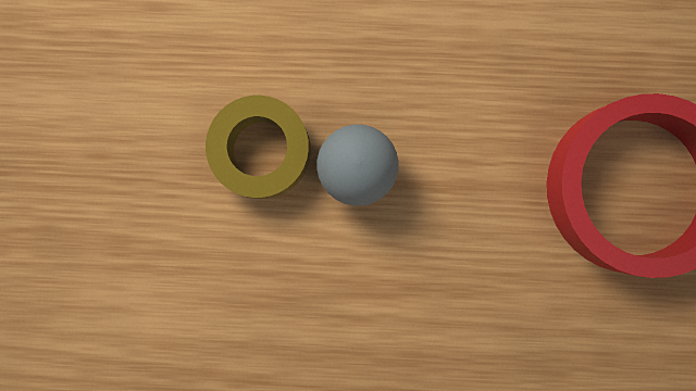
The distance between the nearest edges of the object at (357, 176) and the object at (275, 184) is 6 mm.
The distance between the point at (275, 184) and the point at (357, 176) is 48 mm.
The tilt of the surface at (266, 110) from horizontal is 0 degrees.
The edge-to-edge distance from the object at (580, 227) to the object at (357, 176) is 85 mm.
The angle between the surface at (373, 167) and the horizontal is 23 degrees.
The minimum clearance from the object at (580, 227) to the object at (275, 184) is 133 mm.
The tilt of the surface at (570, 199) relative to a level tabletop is 1 degree.
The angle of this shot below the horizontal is 88 degrees.
